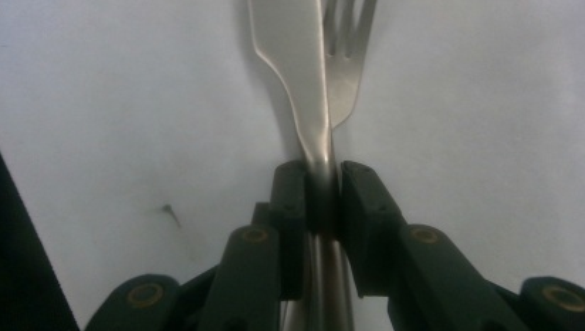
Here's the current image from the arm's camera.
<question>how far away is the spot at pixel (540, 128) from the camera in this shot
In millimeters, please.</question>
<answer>116 mm.</answer>
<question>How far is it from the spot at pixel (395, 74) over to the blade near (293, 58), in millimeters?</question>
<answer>43 mm.</answer>
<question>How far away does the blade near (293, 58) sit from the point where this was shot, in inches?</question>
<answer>3.6 in.</answer>
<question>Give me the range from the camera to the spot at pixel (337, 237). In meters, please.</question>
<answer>0.092 m.</answer>
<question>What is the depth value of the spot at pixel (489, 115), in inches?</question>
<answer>4.5 in.</answer>
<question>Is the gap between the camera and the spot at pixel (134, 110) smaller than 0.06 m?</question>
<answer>No.</answer>
